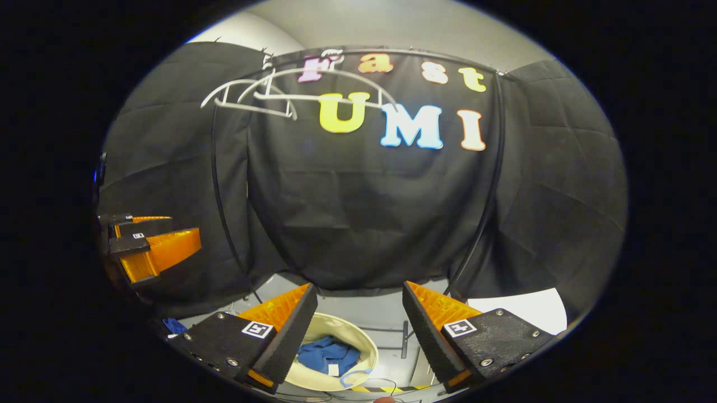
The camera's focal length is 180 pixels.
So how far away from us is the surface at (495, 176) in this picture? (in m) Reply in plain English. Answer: By my estimate, the surface at (495, 176) is 0.311 meters from the camera.
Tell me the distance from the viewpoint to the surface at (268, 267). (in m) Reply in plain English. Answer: The surface at (268, 267) is at a depth of 1.129 meters.
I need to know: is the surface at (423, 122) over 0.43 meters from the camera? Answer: yep
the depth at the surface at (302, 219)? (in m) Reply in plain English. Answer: From the lens, the surface at (302, 219) is about 1.053 meters away.
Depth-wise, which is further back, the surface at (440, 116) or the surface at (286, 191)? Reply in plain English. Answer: From the camera's viewpoint, the farther of the surface at (440, 116) and the surface at (286, 191) is the surface at (286, 191).
